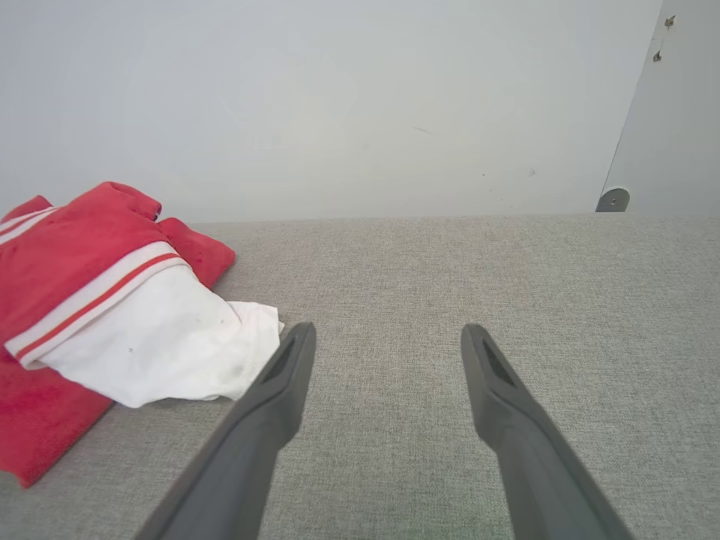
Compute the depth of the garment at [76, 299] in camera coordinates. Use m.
It's 0.198 m away.
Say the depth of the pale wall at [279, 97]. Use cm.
Depth: 47.6 cm.
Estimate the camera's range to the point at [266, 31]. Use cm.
Approximately 43.0 cm.
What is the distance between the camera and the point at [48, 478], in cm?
Roughly 19.1 cm.
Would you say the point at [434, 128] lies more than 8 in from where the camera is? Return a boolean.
true
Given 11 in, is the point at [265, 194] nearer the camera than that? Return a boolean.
false
